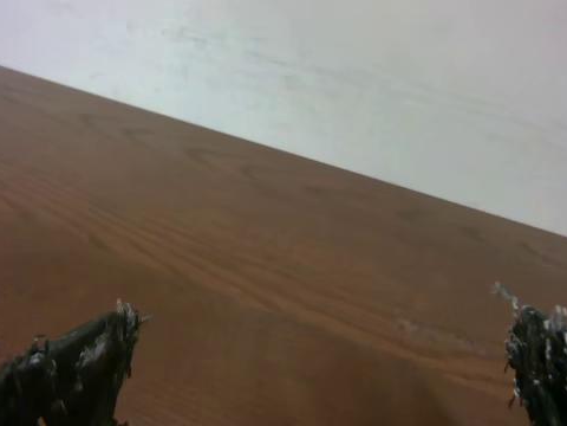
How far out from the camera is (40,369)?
7.1 centimetres

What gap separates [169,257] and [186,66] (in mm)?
397

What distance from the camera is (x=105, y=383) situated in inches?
3.47

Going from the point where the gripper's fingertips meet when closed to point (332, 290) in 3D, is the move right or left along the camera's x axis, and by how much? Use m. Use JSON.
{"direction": "right", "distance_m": 0.042}

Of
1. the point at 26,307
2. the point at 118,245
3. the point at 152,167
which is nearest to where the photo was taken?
the point at 26,307

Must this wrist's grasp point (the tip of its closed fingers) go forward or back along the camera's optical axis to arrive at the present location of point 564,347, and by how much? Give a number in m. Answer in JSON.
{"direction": "back", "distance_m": 0.024}

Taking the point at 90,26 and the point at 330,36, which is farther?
the point at 90,26

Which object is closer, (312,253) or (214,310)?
(214,310)

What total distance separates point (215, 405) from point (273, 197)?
0.299 m

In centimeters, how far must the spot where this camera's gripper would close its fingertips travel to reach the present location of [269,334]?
23.4

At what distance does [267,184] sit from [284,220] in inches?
3.59

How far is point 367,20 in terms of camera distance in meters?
0.523

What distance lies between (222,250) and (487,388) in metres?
0.272

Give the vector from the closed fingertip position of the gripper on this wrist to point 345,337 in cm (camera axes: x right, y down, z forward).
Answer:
(4.7, 7.2, 23.0)

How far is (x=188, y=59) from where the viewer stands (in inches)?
25.40

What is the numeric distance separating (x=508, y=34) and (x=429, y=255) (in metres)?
0.304

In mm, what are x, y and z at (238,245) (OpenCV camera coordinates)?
(-47, 35, 415)

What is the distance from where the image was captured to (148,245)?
39.2cm

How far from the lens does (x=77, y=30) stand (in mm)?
696

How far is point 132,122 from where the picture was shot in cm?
65.8

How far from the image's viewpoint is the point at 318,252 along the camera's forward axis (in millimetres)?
423

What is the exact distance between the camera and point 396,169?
60.1 centimetres

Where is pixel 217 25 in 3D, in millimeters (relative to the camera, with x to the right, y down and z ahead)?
(-101, -292, 602)

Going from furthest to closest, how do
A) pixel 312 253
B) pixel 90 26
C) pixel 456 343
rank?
1. pixel 90 26
2. pixel 312 253
3. pixel 456 343

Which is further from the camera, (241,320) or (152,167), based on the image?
(152,167)

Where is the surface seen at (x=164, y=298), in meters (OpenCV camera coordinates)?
(-0.101, 0.073, 0.337)

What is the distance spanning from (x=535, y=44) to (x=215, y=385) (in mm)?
537
